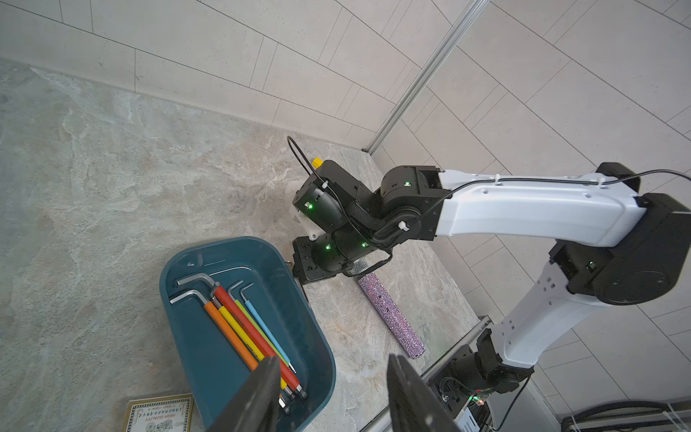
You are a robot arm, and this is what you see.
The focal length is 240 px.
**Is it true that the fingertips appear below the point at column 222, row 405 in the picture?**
No.

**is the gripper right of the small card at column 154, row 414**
yes

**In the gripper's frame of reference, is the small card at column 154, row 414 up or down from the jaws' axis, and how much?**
It's 17.8 cm down.

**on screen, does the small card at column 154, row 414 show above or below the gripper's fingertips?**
The small card at column 154, row 414 appears below the gripper's fingertips in the photo.

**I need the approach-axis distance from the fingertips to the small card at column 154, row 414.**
Close to 7.1 cm.

